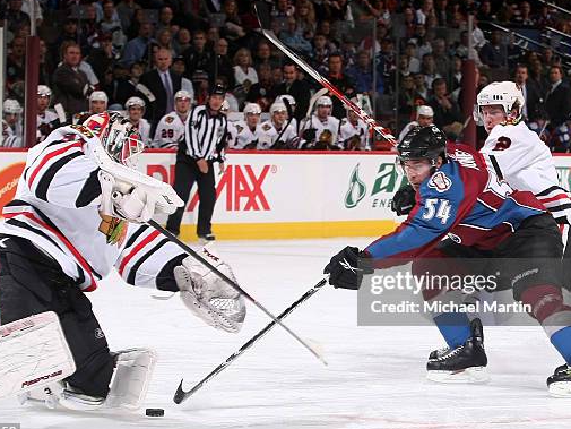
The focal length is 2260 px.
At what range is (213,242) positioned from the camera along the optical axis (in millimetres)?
17718

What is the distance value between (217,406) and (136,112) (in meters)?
10.9

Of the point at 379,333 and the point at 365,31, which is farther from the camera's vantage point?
the point at 365,31

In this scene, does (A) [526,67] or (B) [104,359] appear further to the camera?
(A) [526,67]

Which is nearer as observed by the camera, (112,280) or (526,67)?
(112,280)

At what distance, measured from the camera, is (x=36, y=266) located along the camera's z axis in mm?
6667

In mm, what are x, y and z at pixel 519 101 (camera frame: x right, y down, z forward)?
(983, -475, 9479)

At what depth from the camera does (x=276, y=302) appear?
11862 mm

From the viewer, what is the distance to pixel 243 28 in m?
20.6

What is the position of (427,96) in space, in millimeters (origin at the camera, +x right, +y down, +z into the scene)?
(1313, -1083, 20788)

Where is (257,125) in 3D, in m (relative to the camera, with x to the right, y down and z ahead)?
(-0.24, -0.75, 19.07)

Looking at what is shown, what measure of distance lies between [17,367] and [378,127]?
13.3 feet

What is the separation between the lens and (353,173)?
19.0 metres

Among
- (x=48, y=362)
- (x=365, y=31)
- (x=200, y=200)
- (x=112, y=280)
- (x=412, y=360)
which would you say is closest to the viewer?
(x=48, y=362)

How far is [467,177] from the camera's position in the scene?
7.55 m

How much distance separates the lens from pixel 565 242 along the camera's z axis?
31.2 ft

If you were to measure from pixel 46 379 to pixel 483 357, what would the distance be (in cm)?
238

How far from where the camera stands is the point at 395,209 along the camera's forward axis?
8.42m

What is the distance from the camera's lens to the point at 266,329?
7.46 metres

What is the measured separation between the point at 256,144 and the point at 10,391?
513 inches

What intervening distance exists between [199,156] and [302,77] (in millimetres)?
2794

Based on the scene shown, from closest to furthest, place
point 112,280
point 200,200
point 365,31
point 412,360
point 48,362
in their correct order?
point 48,362 < point 412,360 < point 112,280 < point 200,200 < point 365,31

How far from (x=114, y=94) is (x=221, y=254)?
276cm
